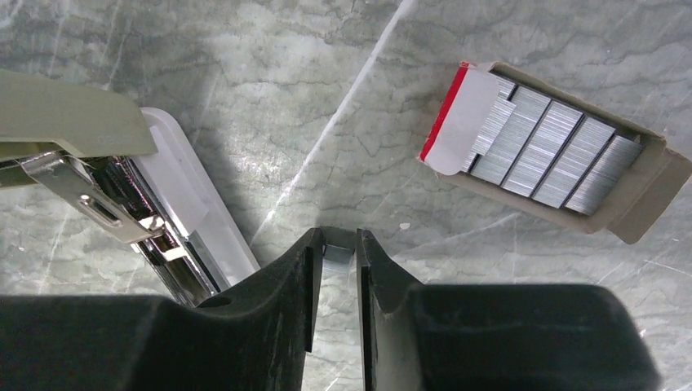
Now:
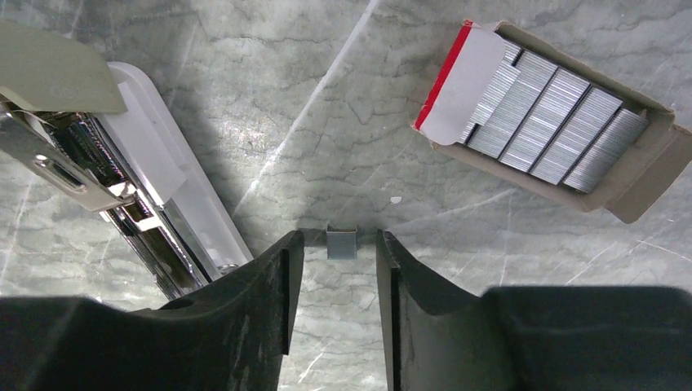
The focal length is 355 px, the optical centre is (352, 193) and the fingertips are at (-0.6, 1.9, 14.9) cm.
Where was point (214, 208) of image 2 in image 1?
[233, 237]
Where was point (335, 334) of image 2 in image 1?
[350, 358]
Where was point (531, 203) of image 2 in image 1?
[536, 226]
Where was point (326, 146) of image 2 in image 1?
[338, 177]
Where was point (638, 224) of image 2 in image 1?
[643, 244]
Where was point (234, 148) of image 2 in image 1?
[252, 181]
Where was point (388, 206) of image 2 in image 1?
[397, 232]
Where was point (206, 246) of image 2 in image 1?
[225, 273]
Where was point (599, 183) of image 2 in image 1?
[600, 206]
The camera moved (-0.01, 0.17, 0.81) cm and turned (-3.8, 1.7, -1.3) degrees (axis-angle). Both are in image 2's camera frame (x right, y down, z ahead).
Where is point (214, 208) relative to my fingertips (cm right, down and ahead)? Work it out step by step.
Same point in image 1: (233, 237)
Lens distortion: small
Without the rotation = (233, 237) rotated by (3.8, -1.7, 1.3) degrees = (221, 211)
Disparity in x = 221 - 214 = 7 px, too small to triangulate
Estimated depth: about 13.5 cm
Right of the camera = (x - centre x) * depth / focal length = (214 - 352) * 13.5 / 355 = -5.2 cm
Down from the camera = (y - centre y) * depth / focal length = (208 - 193) * 13.5 / 355 = 0.6 cm
Offset = (right, down, depth) - fingertips = (-5.2, 0.6, 13.5) - (-0.6, 1.9, 14.9) = (-4.6, -1.3, -1.4) cm
Is that point where the fingertips would close? no
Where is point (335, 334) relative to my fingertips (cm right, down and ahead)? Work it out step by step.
Same point in image 1: (350, 358)
Lens distortion: small
Without the rotation = (350, 358) rotated by (3.8, -1.7, 1.3) degrees = (336, 330)
Disparity in y = 330 - 334 = -4 px, too small to triangulate
Estimated depth: about 18.3 cm
Right of the camera = (x - centre x) * depth / focal length = (335 - 352) * 18.3 / 355 = -0.9 cm
Down from the camera = (y - centre y) * depth / focal length = (334 - 193) * 18.3 / 355 = 7.3 cm
Offset = (right, down, depth) - fingertips = (-0.9, 7.3, 18.3) - (-0.6, 1.9, 14.9) = (-0.3, 5.4, 3.4) cm
Is that point where the fingertips would close? no
